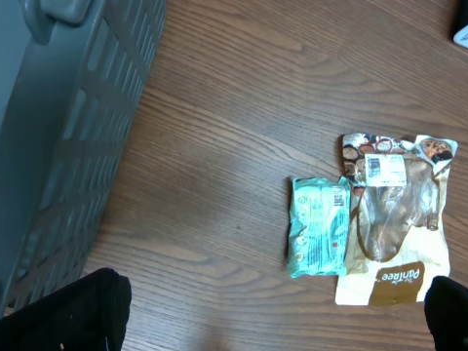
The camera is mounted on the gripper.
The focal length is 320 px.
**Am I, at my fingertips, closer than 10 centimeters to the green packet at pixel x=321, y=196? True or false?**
false

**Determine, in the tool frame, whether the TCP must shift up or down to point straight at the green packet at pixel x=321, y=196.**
down

